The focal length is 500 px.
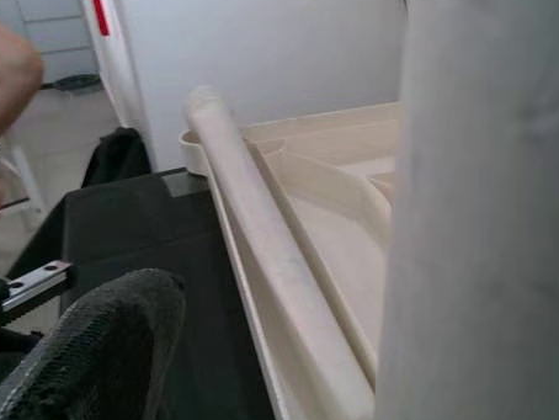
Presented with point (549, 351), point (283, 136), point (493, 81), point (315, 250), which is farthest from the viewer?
point (283, 136)

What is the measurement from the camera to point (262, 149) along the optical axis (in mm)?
499

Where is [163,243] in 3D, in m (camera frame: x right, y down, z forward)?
(-0.094, 0.027, 0.415)

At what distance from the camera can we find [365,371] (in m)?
0.265

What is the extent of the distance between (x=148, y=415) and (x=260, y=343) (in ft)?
0.616

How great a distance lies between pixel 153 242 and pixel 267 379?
197mm

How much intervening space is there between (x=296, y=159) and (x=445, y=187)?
0.392m

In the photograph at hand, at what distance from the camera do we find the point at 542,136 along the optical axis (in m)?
0.060

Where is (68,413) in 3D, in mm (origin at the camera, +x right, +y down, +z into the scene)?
(-26, 25, 62)

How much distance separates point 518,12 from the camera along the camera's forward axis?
0.072 meters

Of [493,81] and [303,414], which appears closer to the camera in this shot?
[493,81]

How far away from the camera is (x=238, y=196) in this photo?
38.1cm

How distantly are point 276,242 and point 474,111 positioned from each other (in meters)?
0.270

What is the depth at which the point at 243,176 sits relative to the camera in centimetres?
40.4

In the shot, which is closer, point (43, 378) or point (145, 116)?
point (43, 378)

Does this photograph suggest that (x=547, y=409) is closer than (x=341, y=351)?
Yes

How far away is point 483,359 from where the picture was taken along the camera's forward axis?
0.061m

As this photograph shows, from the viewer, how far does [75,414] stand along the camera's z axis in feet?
0.207

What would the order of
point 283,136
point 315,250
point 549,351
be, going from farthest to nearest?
point 283,136 → point 315,250 → point 549,351

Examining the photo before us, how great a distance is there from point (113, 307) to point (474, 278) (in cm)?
5.2

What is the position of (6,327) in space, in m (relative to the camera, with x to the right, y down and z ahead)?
(-0.115, 0.050, 0.217)

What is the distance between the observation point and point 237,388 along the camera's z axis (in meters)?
0.280

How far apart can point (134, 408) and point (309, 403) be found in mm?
196
